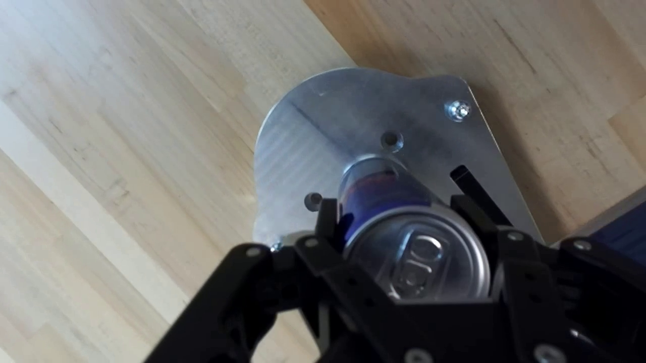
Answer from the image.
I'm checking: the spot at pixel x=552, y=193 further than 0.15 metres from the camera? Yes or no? Yes.
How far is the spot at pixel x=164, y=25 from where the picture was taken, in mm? 271 millimetres.
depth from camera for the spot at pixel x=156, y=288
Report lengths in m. 0.325 metres.
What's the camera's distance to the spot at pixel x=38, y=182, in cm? 31.7 centimetres.
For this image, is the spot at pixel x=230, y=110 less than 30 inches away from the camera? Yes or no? Yes.
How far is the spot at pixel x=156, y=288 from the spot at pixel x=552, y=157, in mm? 334 millimetres.
